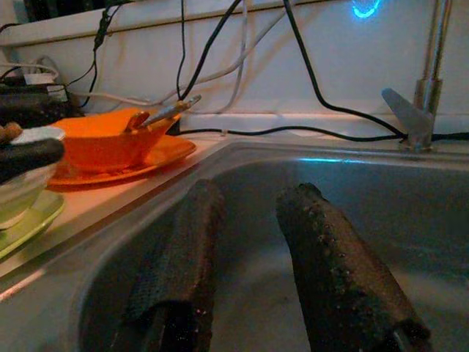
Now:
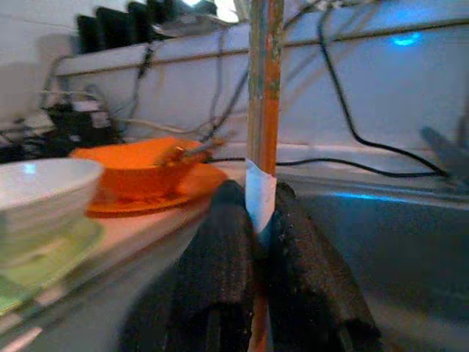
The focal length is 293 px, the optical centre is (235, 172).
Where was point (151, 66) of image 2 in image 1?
[109, 34]
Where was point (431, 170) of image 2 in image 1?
[392, 133]
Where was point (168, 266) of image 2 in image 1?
[135, 232]
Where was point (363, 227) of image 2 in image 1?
[330, 190]
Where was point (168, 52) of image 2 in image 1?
[127, 18]
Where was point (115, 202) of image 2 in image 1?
[77, 175]
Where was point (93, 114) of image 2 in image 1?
[48, 88]
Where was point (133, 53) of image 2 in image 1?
[89, 20]
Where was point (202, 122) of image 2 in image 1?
[168, 93]
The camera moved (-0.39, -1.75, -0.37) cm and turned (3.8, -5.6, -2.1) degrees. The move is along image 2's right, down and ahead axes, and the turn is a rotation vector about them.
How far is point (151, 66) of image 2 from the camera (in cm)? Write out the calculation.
Same point in image 1: (109, 34)
Lens distortion: small
Without the rotation = (109, 34) rotated by (-3.8, 5.6, 2.1) degrees = (149, 58)
Disparity in y = 58 − 66 = -8 px, too small to triangulate
Depth by eye ≈ 61.5 cm
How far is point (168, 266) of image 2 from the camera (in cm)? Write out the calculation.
Same point in image 1: (135, 232)
Lens distortion: small
Without the rotation = (135, 232) rotated by (-3.8, 5.6, 2.1) degrees = (162, 247)
Disparity in y = 247 − 266 = -19 px
Pixels from centre = 247 − 172 = 75 px
Depth = (focal length × move down − pixels from centre × move ahead) ÷ disparity = (293 × (-1.75) − 75 × (-0.37)) ÷ (-19) = (-512.75 − (-27.75)) ÷ (-19) = -485 ÷ (-19) = 25.5 cm
